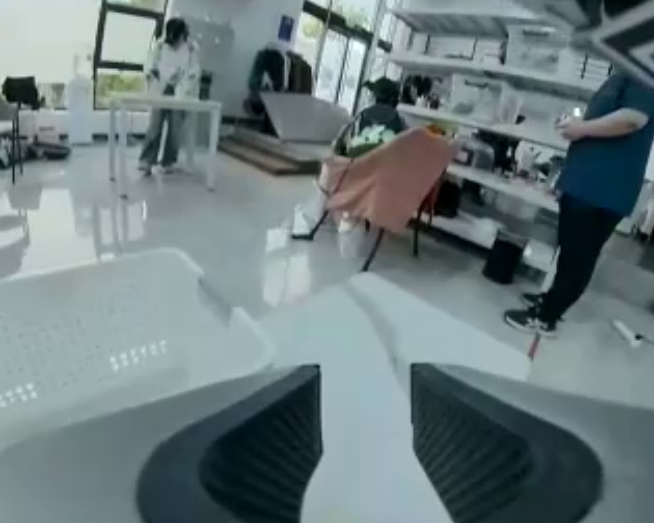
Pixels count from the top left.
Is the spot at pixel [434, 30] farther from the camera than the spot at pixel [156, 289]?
yes
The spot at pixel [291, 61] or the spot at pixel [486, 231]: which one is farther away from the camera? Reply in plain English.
Seen from the camera, of the spot at pixel [291, 61] and the spot at pixel [486, 231] the further one is the spot at pixel [291, 61].
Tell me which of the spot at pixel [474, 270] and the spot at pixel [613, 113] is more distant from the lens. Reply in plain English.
Of the spot at pixel [474, 270] and the spot at pixel [613, 113], the one farther from the camera is the spot at pixel [474, 270].
